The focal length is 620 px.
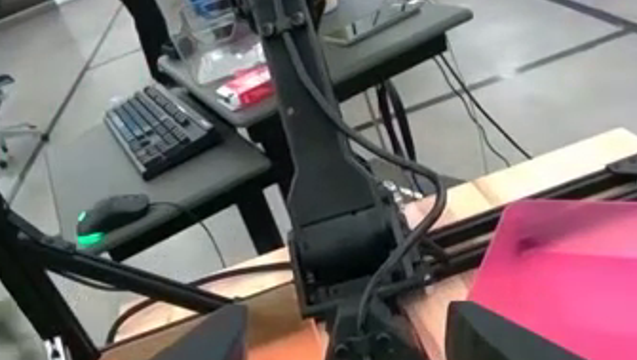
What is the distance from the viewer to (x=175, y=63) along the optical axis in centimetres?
134.8

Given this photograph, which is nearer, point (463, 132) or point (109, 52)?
point (463, 132)

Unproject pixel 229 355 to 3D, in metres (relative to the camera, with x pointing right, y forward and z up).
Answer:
(-0.012, 0.081, -0.024)

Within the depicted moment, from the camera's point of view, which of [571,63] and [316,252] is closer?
[316,252]

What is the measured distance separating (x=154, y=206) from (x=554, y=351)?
972 mm

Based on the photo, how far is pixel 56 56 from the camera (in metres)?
5.228

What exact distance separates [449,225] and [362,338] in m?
0.476

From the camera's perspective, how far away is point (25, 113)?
445.0 cm

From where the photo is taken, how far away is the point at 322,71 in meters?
0.455

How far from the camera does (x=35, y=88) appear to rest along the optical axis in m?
4.793

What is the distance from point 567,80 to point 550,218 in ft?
8.247

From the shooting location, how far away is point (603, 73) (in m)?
2.952

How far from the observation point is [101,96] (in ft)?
14.276

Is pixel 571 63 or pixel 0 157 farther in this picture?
pixel 0 157

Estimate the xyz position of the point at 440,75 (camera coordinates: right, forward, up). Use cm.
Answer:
(67.0, 349.4, 57.5)

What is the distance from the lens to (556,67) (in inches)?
124.25

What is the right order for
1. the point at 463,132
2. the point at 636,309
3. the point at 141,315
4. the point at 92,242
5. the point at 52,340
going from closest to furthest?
the point at 636,309, the point at 52,340, the point at 141,315, the point at 92,242, the point at 463,132

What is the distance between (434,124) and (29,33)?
4250 millimetres

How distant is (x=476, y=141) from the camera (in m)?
2.747

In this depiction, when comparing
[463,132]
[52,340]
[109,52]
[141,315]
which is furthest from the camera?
[109,52]

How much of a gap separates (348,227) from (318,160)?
53mm

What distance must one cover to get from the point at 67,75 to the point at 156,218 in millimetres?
4297

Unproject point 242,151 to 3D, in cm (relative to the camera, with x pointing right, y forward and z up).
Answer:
(-13.7, 110.1, 5.0)
